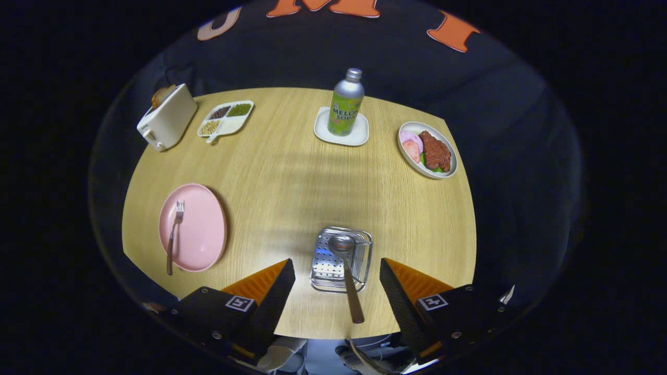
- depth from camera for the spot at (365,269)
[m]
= 0.282
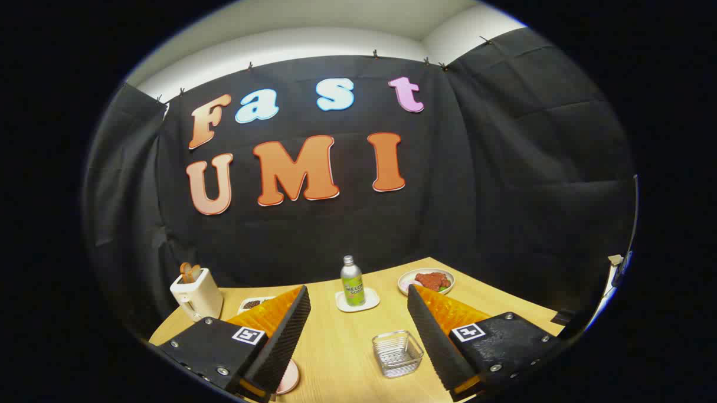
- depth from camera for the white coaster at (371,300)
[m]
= 0.528
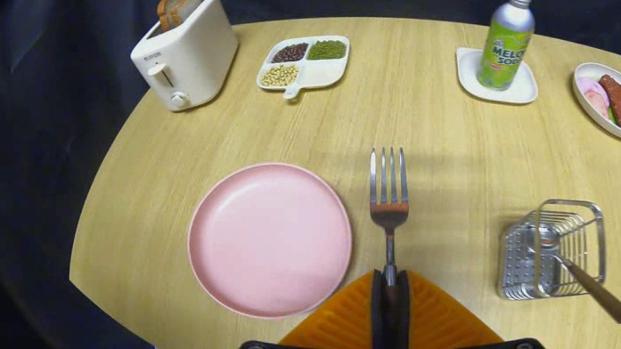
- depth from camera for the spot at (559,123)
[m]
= 0.310
